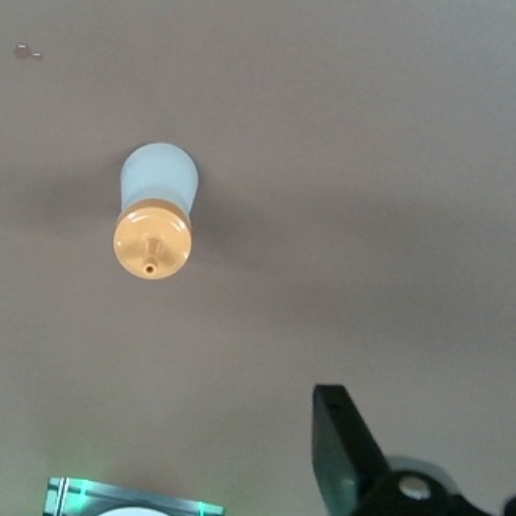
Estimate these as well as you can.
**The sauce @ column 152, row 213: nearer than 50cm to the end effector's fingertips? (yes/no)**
Yes

